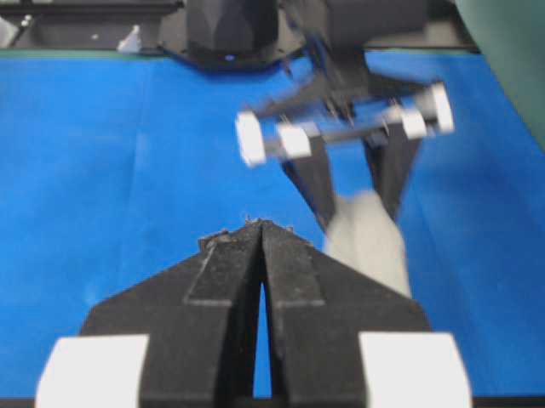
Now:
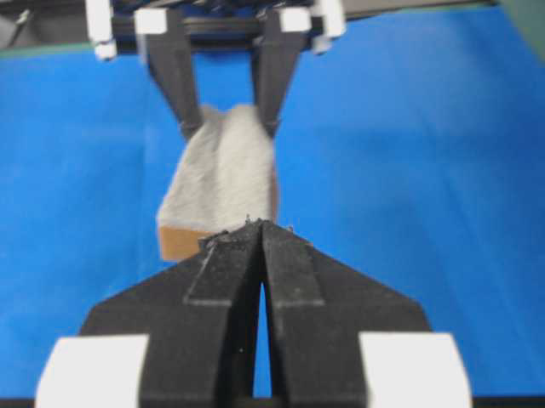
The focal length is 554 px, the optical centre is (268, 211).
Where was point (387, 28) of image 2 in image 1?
[377, 65]
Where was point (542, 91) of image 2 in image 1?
[516, 135]
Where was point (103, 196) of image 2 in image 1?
[92, 196]
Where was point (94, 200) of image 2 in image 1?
[84, 198]
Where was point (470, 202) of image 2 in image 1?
[444, 231]
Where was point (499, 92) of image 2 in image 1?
[477, 132]
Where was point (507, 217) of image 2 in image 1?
[478, 247]
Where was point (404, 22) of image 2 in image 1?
[393, 61]
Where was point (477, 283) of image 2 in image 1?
[446, 305]
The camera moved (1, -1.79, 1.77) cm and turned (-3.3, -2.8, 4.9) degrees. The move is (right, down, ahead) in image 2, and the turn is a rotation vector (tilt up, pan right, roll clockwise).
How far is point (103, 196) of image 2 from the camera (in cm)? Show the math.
Same point in image 1: (92, 196)
Lens distortion: small
Corrected for the turn = (92, 196) rotated by (3.3, 2.8, -4.9) degrees = (119, 178)
Shift in y = 178 − 196 = -18 px
Pixels from centre = 178 − 211 = -33 px
Depth = (focal length × move down − pixels from centre × move ahead) / shift = (554 × (-1.79) − (-33) × 1.77) / (-18) = (-991.66 − (-58.41)) / (-18) = -933.25 / (-18) = 51.8 cm
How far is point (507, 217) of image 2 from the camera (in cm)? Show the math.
Same point in image 1: (478, 247)
Lens distortion: small
Corrected for the turn = (478, 247) rotated by (3.3, 2.8, -4.9) degrees = (510, 196)
Shift in y = 196 − 217 = -21 px
Pixels from centre = 196 − 211 = -15 px
Depth = (focal length × move down − pixels from centre × move ahead) / shift = (554 × (-1.79) − (-15) × 1.77) / (-21) = (-991.66 − (-26.55)) / (-21) = -965.11 / (-21) = 46.0 cm
